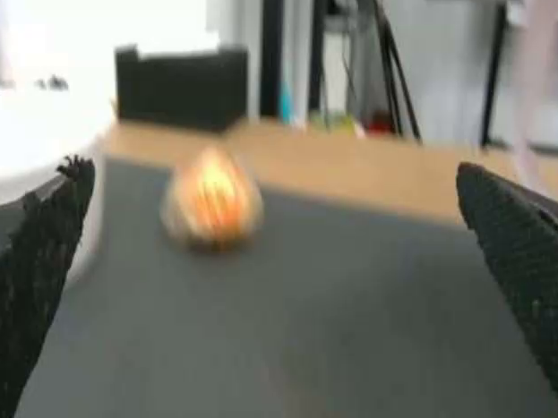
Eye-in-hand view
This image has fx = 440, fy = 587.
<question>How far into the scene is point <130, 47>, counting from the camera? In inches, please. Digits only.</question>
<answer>27.0</answer>
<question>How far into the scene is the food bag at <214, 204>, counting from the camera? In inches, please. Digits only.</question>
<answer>14.9</answer>
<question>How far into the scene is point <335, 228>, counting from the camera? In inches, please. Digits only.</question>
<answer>17.8</answer>
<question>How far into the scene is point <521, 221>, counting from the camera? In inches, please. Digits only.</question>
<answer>4.0</answer>
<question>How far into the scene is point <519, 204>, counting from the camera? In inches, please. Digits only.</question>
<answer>4.1</answer>
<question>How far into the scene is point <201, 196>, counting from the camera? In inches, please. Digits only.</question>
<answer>14.9</answer>
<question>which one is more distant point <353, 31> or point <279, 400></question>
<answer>point <353, 31></answer>
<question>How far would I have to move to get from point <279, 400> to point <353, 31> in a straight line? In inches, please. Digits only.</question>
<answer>65.9</answer>
